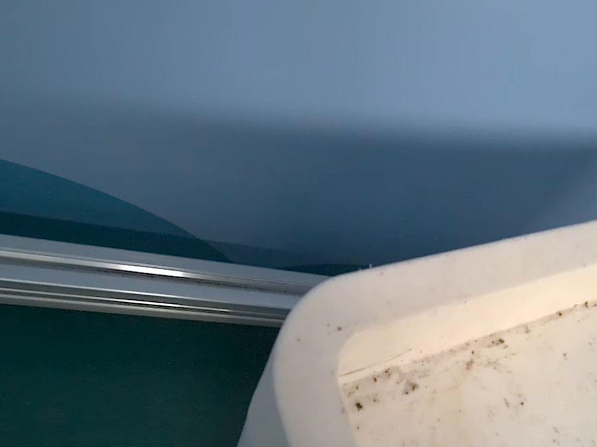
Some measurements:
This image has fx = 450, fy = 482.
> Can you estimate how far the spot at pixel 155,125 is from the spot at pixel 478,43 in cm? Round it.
Around 18 centimeters, point to point.
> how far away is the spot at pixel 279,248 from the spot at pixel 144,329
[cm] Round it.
Looks like 12 centimeters.
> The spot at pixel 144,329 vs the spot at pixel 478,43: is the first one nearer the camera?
nope
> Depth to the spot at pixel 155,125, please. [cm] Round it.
29 centimeters or so.
